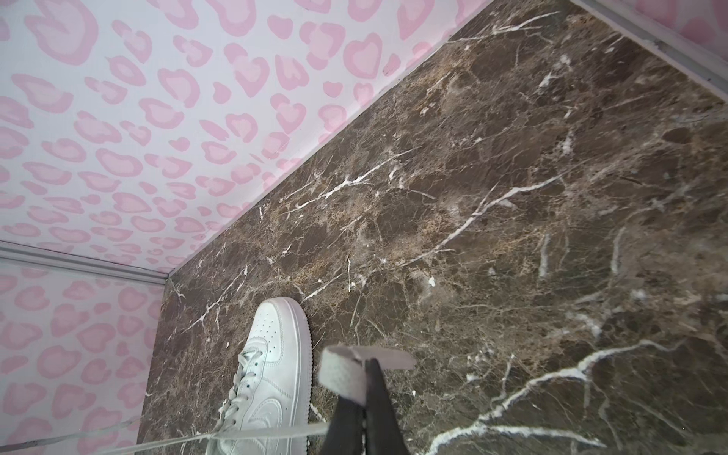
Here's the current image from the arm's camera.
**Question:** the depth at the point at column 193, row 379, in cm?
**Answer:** It's 55.5cm away.

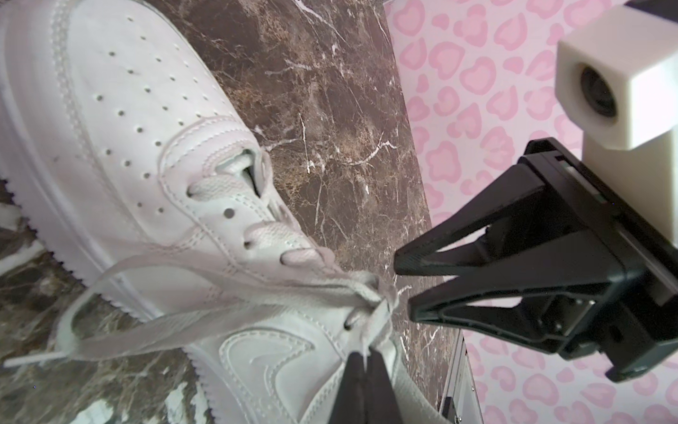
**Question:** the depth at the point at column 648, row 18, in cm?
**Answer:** It's 8.1cm away.

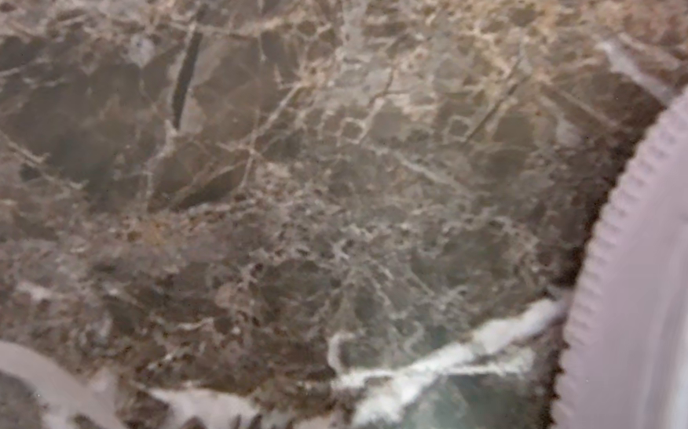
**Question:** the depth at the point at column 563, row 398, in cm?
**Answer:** It's 10.8cm away.

